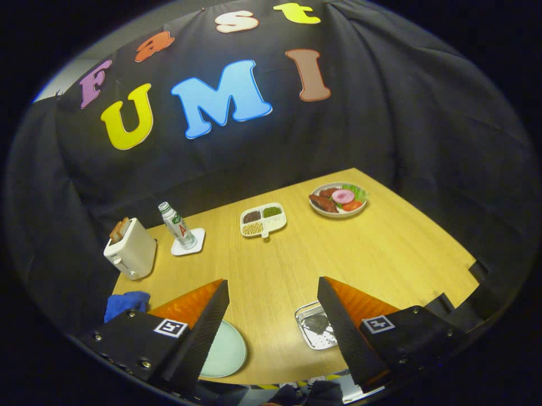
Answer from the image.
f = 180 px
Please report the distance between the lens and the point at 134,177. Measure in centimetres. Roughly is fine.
71 cm.

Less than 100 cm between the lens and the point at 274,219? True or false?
True.

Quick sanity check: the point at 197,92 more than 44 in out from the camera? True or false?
False.

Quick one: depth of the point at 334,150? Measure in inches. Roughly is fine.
32 in.

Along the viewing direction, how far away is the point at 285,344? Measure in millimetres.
242 mm.

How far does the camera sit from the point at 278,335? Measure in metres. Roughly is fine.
0.27 m.

